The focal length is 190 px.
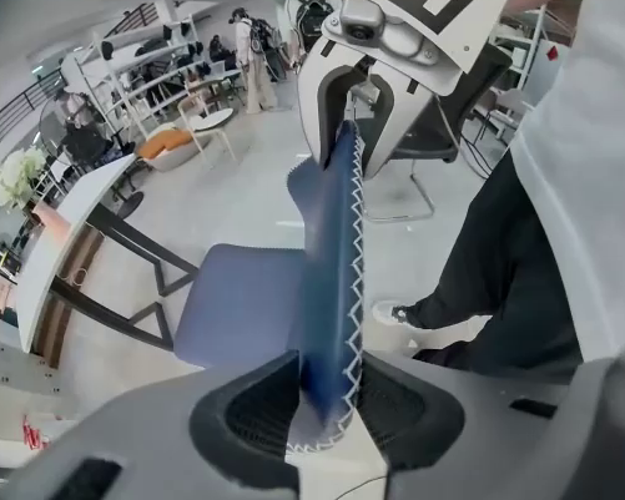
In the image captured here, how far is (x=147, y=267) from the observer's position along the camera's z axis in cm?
114.7

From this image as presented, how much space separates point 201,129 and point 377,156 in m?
1.842

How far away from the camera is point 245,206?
136.4 centimetres

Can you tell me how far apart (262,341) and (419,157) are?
1.006 m

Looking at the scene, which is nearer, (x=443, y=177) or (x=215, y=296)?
(x=215, y=296)

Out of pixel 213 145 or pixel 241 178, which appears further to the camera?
pixel 213 145

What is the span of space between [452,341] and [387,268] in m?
0.500

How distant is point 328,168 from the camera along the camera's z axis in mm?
173

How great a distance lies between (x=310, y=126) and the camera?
15.2 cm

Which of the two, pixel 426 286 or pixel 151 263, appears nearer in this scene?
pixel 426 286

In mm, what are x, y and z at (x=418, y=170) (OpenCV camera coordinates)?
(875, -676, 1375)

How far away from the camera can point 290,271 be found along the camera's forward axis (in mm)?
541

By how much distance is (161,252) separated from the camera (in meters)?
0.793

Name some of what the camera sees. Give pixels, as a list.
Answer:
- backrest (331, 272)

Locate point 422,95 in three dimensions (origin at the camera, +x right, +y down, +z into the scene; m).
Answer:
(0.079, -0.116, 0.104)

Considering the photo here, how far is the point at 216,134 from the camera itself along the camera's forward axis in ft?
7.216

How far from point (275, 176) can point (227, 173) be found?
508 mm

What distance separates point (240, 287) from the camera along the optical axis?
51.8 cm
